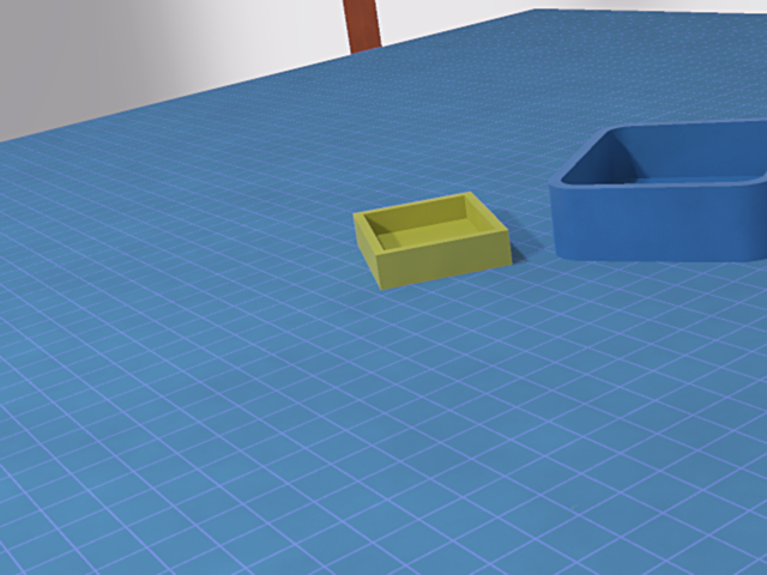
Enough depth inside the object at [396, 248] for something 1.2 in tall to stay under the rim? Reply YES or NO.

NO

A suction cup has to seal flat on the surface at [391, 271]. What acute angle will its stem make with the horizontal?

0 degrees

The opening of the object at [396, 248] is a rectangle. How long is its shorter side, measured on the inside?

2.5 in

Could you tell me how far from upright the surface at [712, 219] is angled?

0 degrees

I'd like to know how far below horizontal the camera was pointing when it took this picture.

20 degrees

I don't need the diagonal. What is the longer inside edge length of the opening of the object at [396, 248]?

3.0 in

